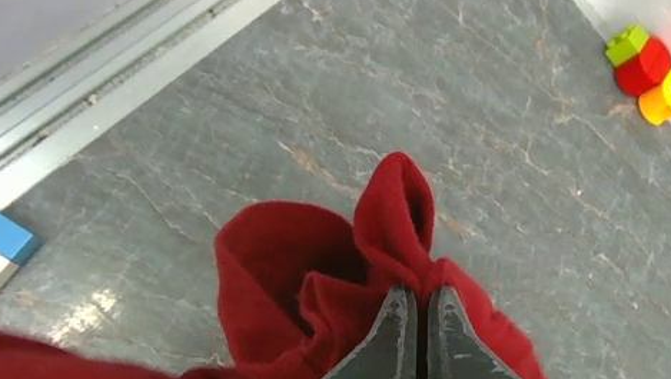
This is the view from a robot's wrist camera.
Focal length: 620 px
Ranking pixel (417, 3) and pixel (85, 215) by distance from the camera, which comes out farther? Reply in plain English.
Pixel (417, 3) is further.
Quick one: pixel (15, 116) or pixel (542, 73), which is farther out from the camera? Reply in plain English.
Pixel (542, 73) is the farther one.
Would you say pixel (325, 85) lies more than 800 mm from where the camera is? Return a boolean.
False
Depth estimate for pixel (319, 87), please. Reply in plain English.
Somewhere near 515 mm.
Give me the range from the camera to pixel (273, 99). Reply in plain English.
502 mm from the camera.
